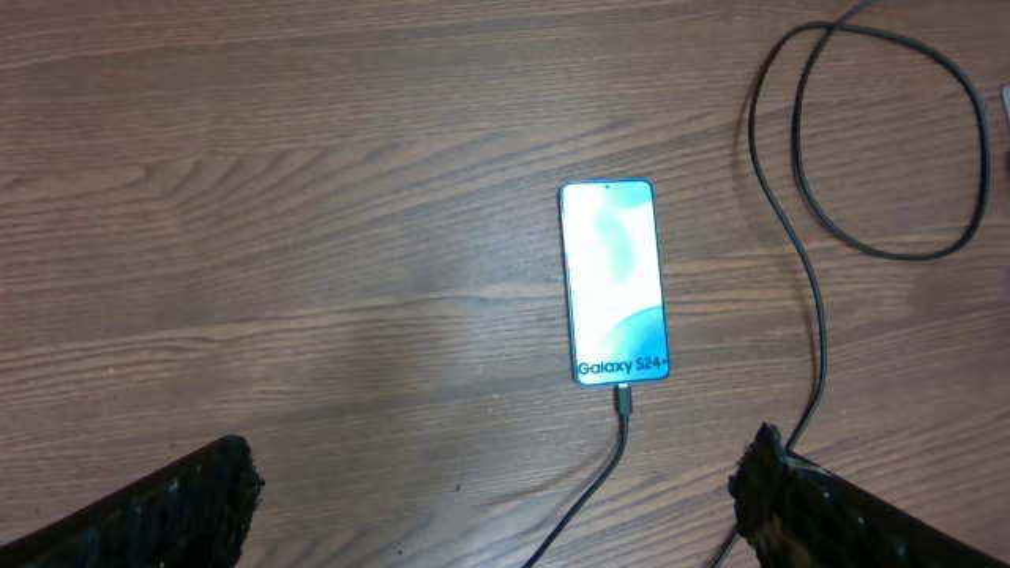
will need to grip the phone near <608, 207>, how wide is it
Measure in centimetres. Roughly 7.5 centimetres.
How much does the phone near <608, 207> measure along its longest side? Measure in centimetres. It's 15.5 centimetres long.
